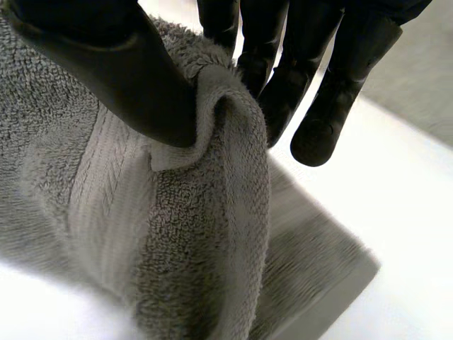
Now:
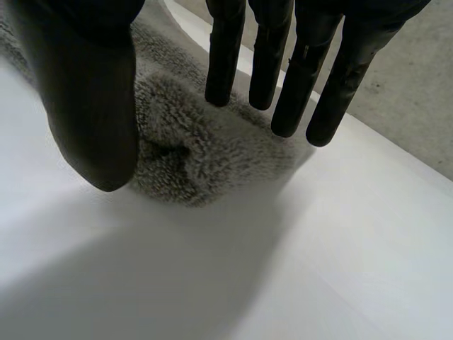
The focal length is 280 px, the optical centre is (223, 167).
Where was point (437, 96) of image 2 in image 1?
[427, 57]
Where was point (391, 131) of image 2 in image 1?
[382, 98]
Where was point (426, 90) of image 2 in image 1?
[416, 52]
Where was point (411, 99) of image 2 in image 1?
[401, 63]
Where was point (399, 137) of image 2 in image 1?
[391, 103]
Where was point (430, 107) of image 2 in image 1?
[421, 69]
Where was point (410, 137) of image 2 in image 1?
[403, 103]
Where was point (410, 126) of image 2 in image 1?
[401, 91]
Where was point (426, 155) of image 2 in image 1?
[419, 120]
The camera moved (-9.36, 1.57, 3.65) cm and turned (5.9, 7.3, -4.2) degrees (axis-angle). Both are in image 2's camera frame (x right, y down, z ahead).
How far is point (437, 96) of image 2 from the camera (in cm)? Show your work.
Match in image 1: (427, 57)
Lens distortion: small
With the camera's turn undone = (427, 57) rotated by (-5.9, -7.3, 4.2) degrees = (377, 108)
Parallax in x = 377 − 437 = -60 px
Pixels from centre = 377 − 223 = 154 px
Depth = (focal length × move right − pixels from centre × move ahead) / parallax = (280 × (-9.36) − 154 × 3.65) / (-60) = (-2620.8 − 562.1) / (-60) = -3182.9 / (-60) = 53.0 cm
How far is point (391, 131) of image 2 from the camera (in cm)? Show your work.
Match in image 1: (382, 98)
Lens distortion: small
With the camera's turn undone = (382, 98) rotated by (-5.9, -7.3, 4.2) degrees = (339, 141)
Parallax in x = 339 − 391 = -52 px
Pixels from centre = 339 − 223 = 116 px
Depth = (focal length × move right − pixels from centre × move ahead) / parallax = (280 × (-9.36) − 116 × 3.65) / (-52) = (-2620.8 − 423.4) / (-52) = -3044.2 / (-52) = 58.5 cm
